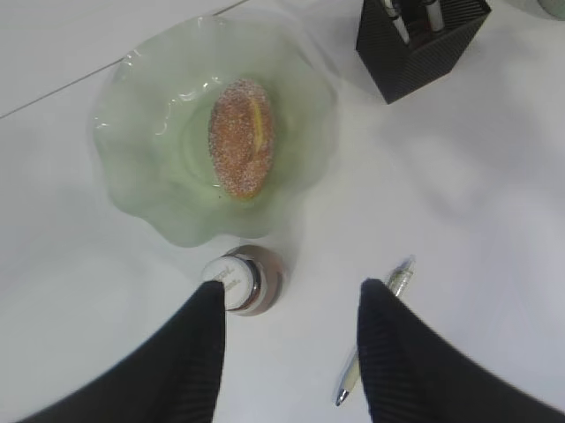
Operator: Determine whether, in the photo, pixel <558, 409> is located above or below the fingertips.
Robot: below
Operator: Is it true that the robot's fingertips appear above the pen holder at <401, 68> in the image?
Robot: no
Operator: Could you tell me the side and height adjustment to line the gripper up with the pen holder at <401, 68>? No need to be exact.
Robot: right by 10 centimetres, up by 4 centimetres
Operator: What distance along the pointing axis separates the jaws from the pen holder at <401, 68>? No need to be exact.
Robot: 28 centimetres
